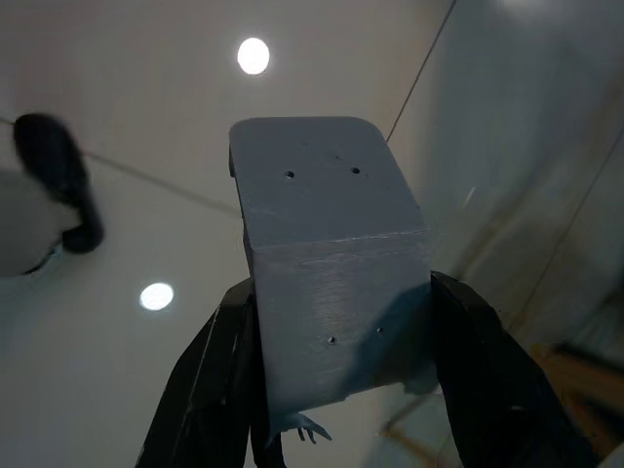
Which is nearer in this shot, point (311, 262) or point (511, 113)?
point (311, 262)

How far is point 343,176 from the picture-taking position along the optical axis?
0.322 feet

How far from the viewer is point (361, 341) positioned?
0.091m

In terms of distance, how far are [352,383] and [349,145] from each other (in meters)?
0.061

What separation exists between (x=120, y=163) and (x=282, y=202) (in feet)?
1.868

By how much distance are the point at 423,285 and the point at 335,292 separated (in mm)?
21

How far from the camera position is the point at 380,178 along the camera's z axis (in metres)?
0.100

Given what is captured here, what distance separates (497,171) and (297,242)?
87.4cm

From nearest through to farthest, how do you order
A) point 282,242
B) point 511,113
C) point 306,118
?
point 282,242, point 306,118, point 511,113

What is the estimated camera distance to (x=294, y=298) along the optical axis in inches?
3.30

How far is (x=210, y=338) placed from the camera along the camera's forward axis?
77 millimetres

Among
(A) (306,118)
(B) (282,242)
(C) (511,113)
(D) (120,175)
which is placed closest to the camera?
(B) (282,242)

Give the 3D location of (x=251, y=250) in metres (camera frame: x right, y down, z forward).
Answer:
(-0.012, 0.004, 0.080)

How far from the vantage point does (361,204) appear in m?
0.091

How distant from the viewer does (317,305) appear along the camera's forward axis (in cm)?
8.5

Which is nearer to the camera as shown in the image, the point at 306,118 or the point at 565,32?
the point at 306,118

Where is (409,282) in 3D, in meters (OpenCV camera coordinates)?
(0.022, 0.012, 0.090)

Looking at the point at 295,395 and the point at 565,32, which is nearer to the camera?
the point at 295,395

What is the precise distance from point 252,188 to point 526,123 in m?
0.933

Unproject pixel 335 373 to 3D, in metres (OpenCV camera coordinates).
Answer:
(0.006, 0.033, 0.091)

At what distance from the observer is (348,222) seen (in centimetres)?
8.7

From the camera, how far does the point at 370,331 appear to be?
9.1 cm
